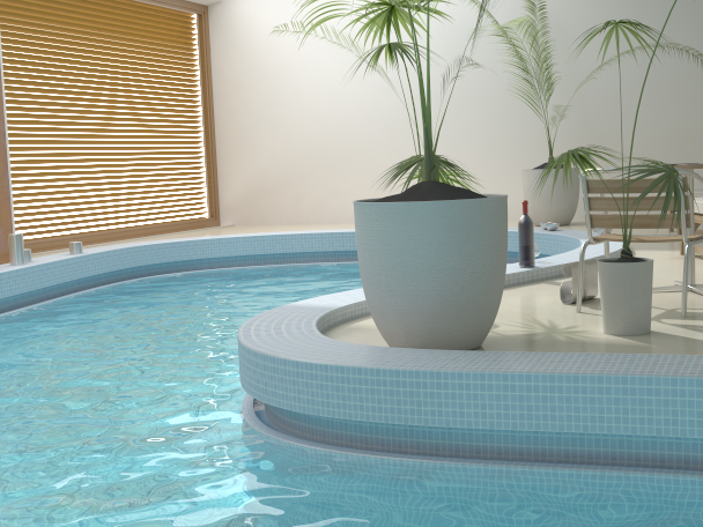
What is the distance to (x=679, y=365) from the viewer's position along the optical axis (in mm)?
3417

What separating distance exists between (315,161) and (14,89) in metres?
4.09

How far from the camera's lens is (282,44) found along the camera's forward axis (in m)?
13.7

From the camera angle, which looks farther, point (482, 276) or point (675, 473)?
point (482, 276)

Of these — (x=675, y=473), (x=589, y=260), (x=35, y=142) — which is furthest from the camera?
(x=35, y=142)

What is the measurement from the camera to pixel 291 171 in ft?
45.3

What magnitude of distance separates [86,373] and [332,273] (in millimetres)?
4611

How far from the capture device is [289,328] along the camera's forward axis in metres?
4.62

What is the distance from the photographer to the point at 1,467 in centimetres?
387

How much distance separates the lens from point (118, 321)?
293 inches

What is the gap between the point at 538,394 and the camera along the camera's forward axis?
3.45 metres

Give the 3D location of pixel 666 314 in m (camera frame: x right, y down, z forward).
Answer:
(1.55, 0.25, 4.97)

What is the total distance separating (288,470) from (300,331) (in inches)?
39.9

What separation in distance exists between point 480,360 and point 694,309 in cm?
190

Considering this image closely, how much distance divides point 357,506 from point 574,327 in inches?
74.6

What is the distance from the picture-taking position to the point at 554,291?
6.00 metres

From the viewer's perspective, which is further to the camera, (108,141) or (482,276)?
(108,141)

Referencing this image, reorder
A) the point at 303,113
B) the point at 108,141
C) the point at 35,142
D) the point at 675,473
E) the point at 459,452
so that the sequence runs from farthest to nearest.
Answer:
the point at 303,113 → the point at 108,141 → the point at 35,142 → the point at 459,452 → the point at 675,473

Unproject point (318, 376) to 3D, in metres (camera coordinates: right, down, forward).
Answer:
(-0.12, 0.42, 3.82)

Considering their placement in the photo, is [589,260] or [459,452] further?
[589,260]

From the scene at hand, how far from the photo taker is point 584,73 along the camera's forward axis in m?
12.1

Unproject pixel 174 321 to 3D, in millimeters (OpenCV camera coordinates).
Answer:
(-1245, 410, 7305)

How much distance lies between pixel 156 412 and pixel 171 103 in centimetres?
954
